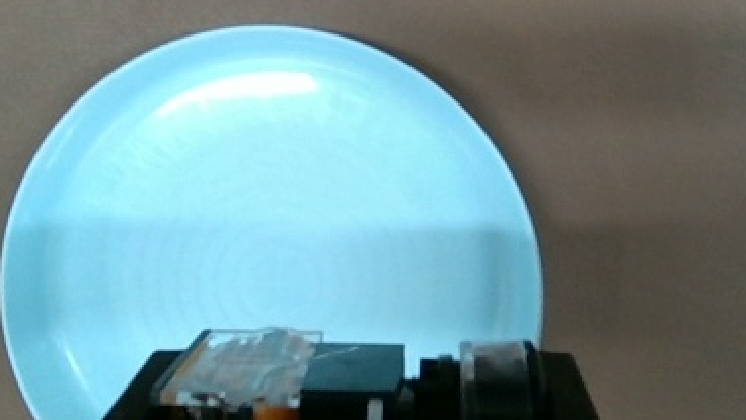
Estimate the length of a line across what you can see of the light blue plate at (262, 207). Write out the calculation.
Actual size ~ 17.5 cm
Edge pixels: (1, 257), (508, 166)
Size in pixels = sqrt((508 - 1)**2 + (257 - 166)**2) = 515 px
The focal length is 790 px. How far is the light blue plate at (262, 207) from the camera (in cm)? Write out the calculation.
Distance from the camera = focal length * actual size / size in pixels = 790 * 17.5 / 515 = 26.8 cm
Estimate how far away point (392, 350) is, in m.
0.143
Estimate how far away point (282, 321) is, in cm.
27.7
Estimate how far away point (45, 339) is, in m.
0.272
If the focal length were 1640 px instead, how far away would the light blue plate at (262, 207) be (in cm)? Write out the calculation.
Distance from the camera = focal length * actual size / size in pixels = 1640 * 17.5 / 515 = 55.7 cm
